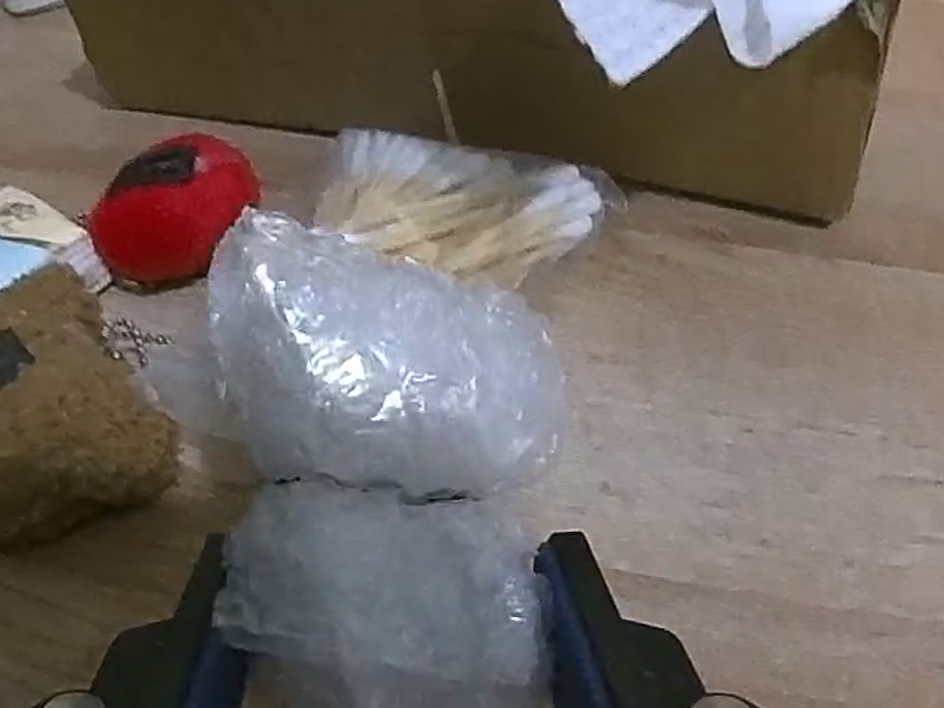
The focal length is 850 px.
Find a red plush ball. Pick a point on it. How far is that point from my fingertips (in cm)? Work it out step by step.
Where the fingertips would meet: at (398, 564), depth ≈ 12.9 cm
Red plush ball: at (171, 203), depth ≈ 20.9 cm
Ahead = object depth - fingertip depth = 20.9 - 12.9 = 8.0 cm
Right of the fingertips ≈ -5.7 cm
Down from the fingertips ≈ -6.9 cm
Total distance = sqrt(ahead^2 + right^2 + down^2) = sqrt(8.0^2 + (-5.7)^2 + (-6.9)^2) = 12.0 cm
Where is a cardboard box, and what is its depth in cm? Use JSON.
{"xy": [324, 36], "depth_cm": 22.9}
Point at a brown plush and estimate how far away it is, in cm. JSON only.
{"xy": [33, 433], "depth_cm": 15.6}
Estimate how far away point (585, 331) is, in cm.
18.9
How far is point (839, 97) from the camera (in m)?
0.168
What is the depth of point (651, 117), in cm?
20.0
